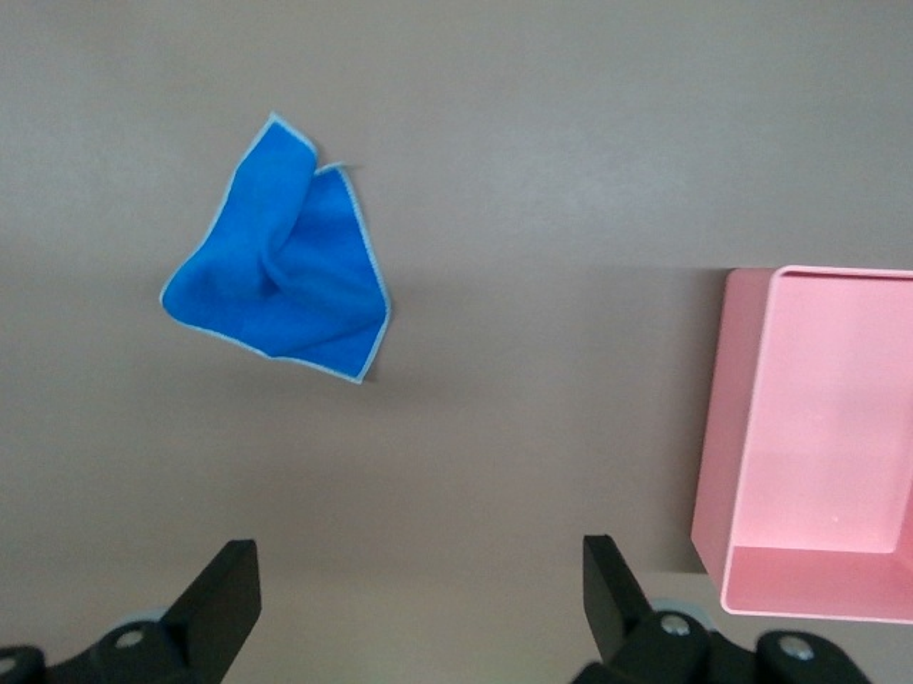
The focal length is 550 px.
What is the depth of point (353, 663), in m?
0.65
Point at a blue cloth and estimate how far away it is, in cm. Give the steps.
Location: (283, 281)
Edge pixels: (217, 212), (388, 316)
Size in the image = √((388 - 217)² + (316 - 212)²) = 200 px
Real size ≈ 19.6 cm
Depth = focal length · real size / size in the image = 550 · 19.6 / 200 = 53.9 cm
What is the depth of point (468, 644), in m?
0.64
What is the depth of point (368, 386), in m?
0.58
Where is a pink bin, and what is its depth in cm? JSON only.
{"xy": [803, 527], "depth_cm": 59.0}
